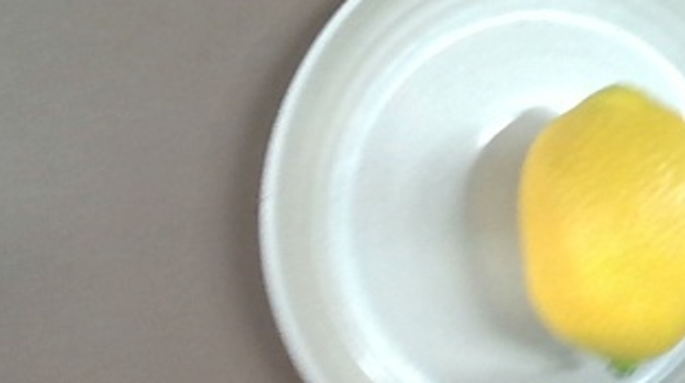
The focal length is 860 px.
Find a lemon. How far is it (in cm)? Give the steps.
Position in the image: (624, 212)
Edges: (622, 86), (622, 370)
Size in the image = 370 - 86 = 284 px
Physical size: about 8.6 cm
Distance = focal length * physical size / size in the image = 860 * 8.6 / 284 = 26.0 cm
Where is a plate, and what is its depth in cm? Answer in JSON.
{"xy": [525, 7], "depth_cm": 28.5}
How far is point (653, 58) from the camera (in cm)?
29.5
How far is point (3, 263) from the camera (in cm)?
27.6
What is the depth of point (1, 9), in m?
0.265
